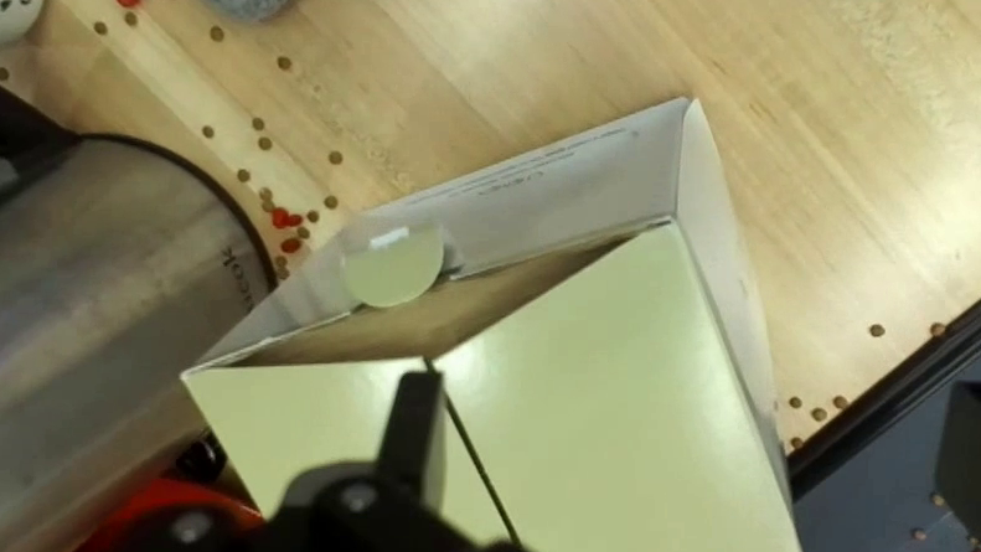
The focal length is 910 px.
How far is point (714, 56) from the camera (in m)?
0.351
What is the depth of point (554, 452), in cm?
25.0
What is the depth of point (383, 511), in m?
0.111
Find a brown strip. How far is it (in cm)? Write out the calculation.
Location: (465, 305)
Endpoints: (426, 295), (445, 352)
Size in pixels = sqrt((445 - 426)^2 + (352 - 295)^2) = 60 px
True size: about 1.7 cm
Depth = focal length * true size / size in pixels = 910 * 1.7 / 60 = 25.8 cm
